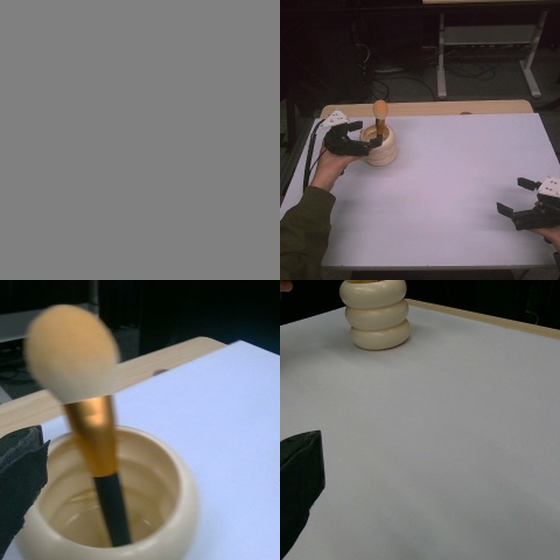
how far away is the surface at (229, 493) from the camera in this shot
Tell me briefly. Around 26 cm.
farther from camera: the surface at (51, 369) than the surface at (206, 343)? No
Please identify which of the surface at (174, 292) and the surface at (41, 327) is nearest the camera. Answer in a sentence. The surface at (41, 327) is nearer the lens.
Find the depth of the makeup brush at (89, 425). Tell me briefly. 14 cm from the camera.
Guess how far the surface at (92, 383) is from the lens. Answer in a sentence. The surface at (92, 383) sits about 14 cm away.
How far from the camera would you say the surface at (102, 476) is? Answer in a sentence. Its depth is about 15 cm.
